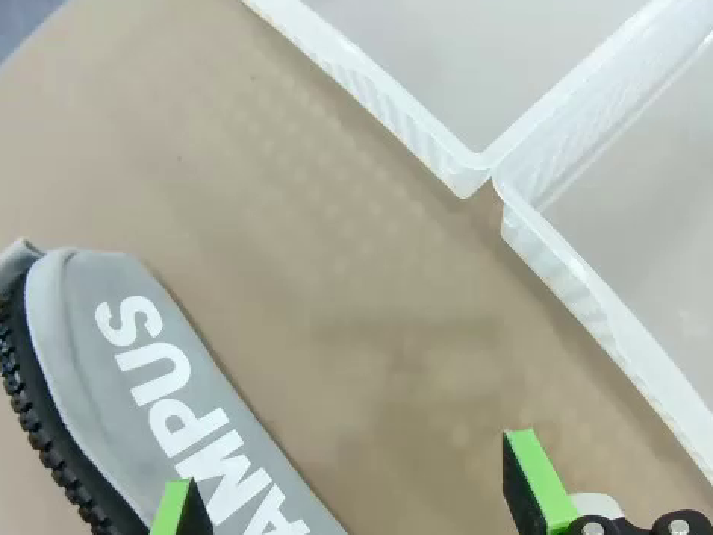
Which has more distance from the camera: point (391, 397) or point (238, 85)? point (238, 85)
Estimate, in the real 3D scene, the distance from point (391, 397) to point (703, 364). 16.2 cm
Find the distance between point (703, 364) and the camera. 23.8 cm
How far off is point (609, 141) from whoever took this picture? 26.6 cm
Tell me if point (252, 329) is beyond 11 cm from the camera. yep
